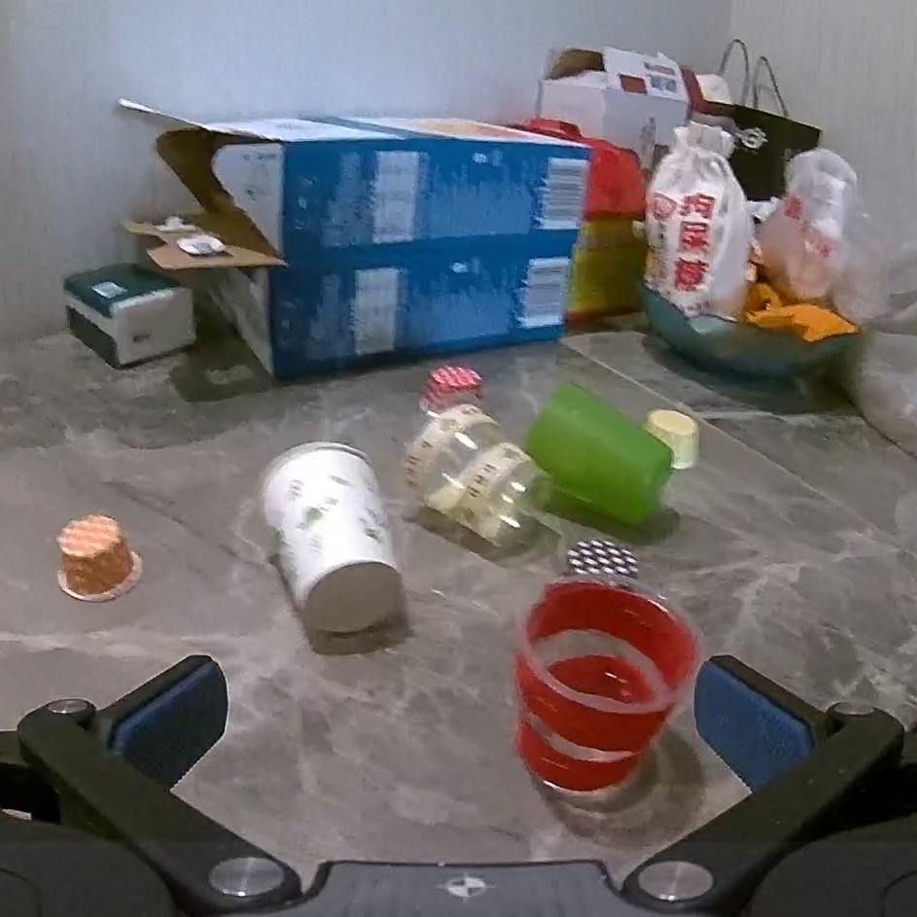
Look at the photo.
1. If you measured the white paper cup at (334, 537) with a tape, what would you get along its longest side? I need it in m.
Around 0.112 meters long.
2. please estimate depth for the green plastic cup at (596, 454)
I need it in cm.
That's 43.6 centimeters.
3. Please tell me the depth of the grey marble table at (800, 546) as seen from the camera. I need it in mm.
Close to 455 millimeters.
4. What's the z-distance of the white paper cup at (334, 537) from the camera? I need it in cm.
It's roughly 34.4 centimeters from the lens.
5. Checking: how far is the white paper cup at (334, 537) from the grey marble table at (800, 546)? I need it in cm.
Roughly 31.3 centimeters in a straight line.
